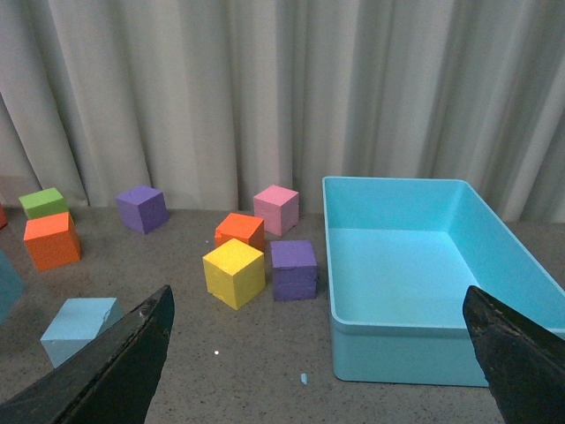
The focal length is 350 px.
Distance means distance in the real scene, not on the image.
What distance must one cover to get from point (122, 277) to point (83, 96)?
12.18 inches

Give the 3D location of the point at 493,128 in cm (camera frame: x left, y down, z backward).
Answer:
(-36.5, -15.2, -60.2)

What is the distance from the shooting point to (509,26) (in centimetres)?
53.1

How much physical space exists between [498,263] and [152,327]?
0.499m

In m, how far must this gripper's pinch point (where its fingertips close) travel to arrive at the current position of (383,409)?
0.318

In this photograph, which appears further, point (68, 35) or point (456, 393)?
point (68, 35)

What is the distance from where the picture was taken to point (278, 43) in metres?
0.548

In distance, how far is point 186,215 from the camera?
2.268ft

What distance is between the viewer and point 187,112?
61.0 centimetres

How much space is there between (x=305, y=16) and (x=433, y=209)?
0.391 metres

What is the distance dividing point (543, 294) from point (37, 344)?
1.933 feet

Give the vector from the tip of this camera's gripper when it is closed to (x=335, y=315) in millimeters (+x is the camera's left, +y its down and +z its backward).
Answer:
(-41, 70, -228)

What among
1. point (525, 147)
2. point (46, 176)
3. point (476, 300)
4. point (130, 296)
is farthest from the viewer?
point (46, 176)

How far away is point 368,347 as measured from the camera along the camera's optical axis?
1.112 ft

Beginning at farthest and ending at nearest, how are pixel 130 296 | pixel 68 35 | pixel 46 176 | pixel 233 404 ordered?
pixel 46 176 → pixel 68 35 → pixel 130 296 → pixel 233 404

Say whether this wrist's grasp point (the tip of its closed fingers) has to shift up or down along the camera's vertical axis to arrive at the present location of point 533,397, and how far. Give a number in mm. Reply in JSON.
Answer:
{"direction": "down", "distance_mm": 17}

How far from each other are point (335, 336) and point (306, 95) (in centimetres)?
44.8

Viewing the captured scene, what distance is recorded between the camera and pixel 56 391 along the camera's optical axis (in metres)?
0.062

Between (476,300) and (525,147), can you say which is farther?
(525,147)

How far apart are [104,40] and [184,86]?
0.439 feet

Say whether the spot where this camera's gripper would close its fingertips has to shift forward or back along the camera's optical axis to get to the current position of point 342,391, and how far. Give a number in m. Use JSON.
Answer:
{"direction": "forward", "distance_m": 0.268}

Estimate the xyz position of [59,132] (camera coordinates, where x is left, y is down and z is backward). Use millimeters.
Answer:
(415, -155, -647)

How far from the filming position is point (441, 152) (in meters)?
0.685

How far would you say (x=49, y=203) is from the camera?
0.621 m

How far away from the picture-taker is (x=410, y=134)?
0.630 meters

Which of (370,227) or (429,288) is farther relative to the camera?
(370,227)

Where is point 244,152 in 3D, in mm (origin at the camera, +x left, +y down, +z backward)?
(74, -124, -683)
